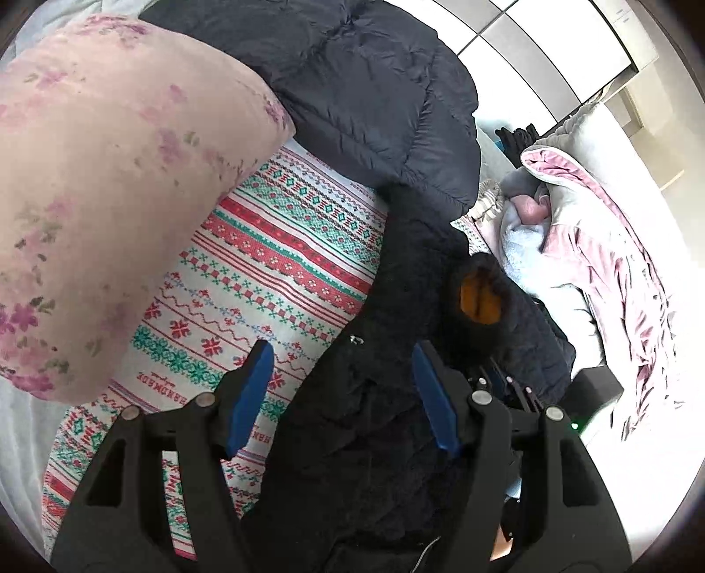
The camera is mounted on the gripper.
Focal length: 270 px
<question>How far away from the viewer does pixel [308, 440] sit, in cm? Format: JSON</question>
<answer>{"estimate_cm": 17.3}</answer>
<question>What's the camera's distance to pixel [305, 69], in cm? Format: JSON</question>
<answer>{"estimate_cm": 23.7}</answer>
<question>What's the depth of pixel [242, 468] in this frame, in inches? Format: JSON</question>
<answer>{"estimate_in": 6.3}</answer>
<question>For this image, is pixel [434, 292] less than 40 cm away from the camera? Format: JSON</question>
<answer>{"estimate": true}</answer>
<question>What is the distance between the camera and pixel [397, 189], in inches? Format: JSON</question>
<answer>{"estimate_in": 12.1}</answer>
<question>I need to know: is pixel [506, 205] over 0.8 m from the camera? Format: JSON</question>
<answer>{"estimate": false}</answer>
